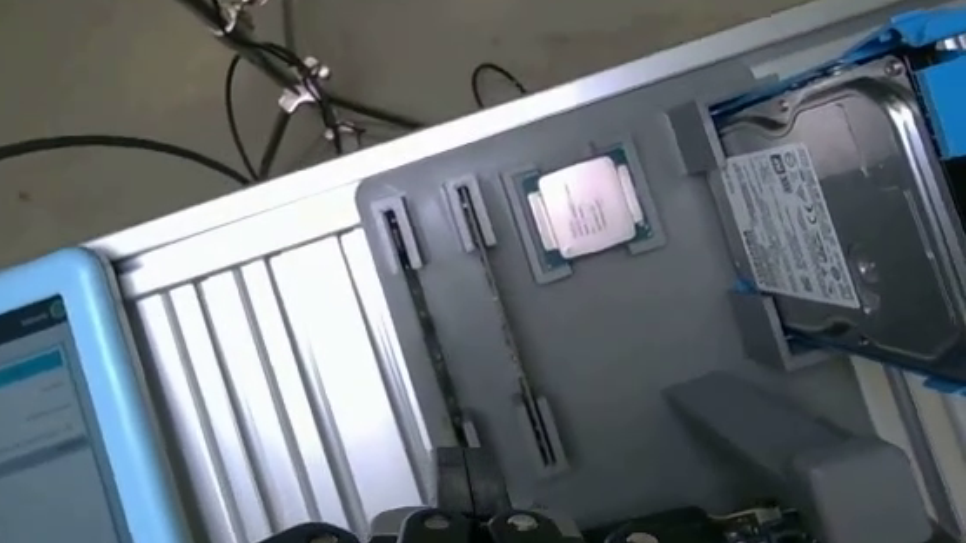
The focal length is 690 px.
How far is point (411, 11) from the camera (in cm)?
122.6
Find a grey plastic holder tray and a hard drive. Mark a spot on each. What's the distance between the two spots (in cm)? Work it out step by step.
Grey plastic holder tray: pixel (623, 328), depth ≈ 33.6 cm
Hard drive: pixel (832, 181), depth ≈ 23.0 cm
Gap in the image plane ≈ 7.8 cm
Depth gap = 33.6 - 23.0 = 10.6 cm
Distance = sqrt(gap in the image plane^2 + depth gap^2) = sqrt(7.8^2 + 10.6^2) = 13.2 cm
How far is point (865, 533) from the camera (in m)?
0.195
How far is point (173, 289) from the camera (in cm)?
35.7
